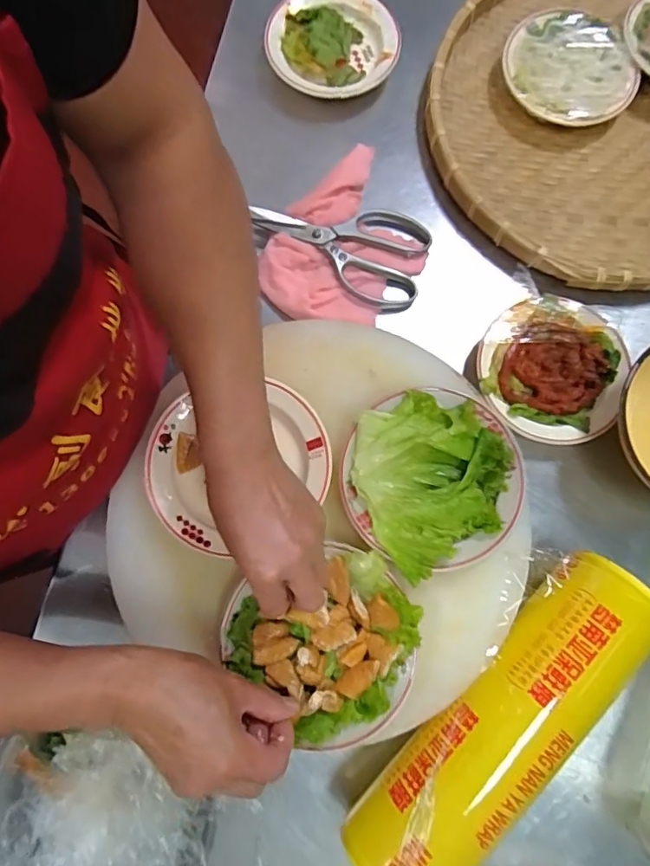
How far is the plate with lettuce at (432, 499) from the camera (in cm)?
45.2
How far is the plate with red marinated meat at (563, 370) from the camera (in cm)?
54.9
